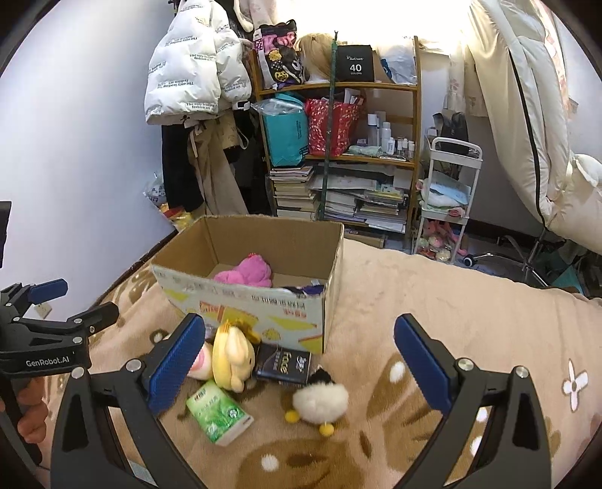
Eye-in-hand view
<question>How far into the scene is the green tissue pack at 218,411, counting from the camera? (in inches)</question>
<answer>7.8</answer>
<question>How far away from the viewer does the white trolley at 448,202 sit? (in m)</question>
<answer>0.714</answer>
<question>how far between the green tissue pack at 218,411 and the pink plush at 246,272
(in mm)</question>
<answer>209</answer>
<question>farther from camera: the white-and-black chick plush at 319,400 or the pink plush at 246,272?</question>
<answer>pink plush</answer>
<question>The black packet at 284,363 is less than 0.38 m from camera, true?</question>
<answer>yes</answer>
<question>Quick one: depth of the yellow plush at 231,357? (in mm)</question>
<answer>186</answer>
